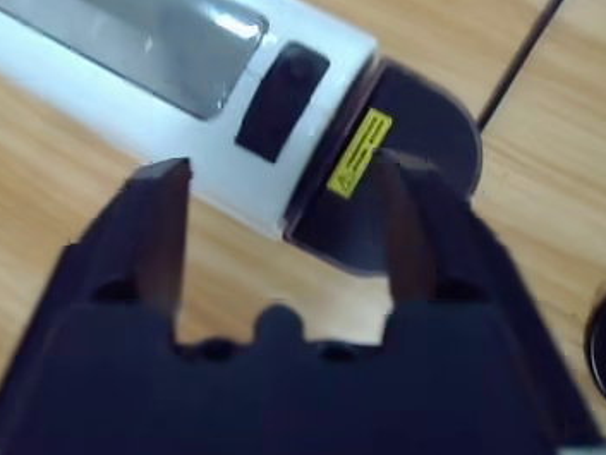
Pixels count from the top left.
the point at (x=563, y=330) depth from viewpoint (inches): 16.3
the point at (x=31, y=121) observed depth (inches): 17.1
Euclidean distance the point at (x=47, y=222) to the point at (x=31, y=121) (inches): 3.6
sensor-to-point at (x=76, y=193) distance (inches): 17.0
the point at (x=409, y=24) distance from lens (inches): 16.6
